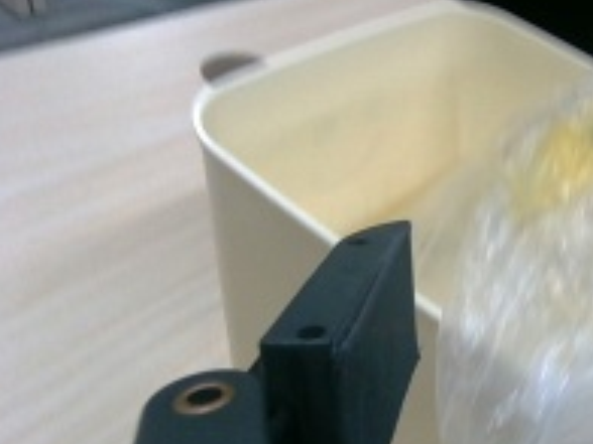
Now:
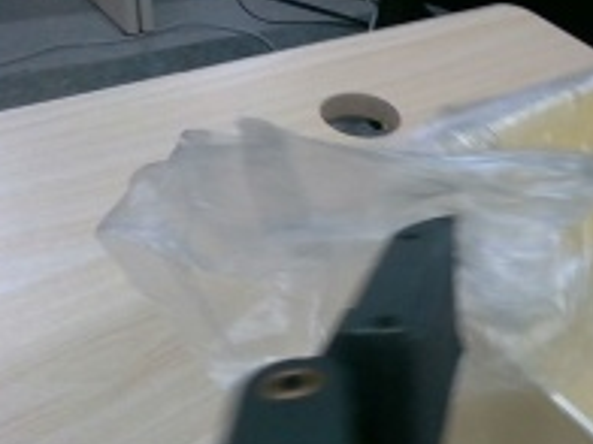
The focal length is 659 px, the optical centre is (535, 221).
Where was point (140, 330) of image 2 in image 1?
[38, 258]
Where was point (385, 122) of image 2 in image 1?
hidden
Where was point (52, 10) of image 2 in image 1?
out of view
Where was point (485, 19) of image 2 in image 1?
out of view
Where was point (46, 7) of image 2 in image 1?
out of view
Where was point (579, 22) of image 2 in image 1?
out of view
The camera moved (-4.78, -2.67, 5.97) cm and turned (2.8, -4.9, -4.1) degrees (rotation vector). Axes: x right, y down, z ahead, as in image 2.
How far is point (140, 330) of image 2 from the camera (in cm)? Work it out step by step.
Same point in image 1: (38, 258)
Lens distortion: too large to triangulate
Depth ≈ 26.2 cm
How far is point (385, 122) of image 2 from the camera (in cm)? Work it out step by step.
Same point in image 1: hidden, so can't triangulate
Depth ≈ 42.6 cm
